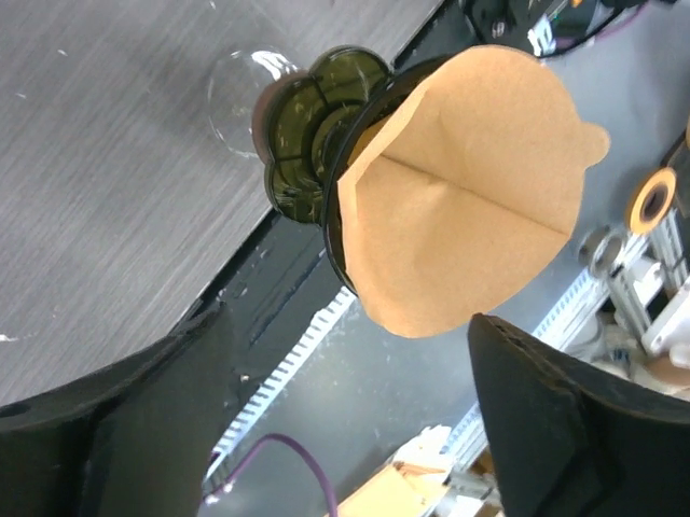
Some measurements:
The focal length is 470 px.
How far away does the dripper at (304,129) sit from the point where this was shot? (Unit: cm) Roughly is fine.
Depth: 22 cm.
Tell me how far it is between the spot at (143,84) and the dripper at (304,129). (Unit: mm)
It comes to 152 mm.
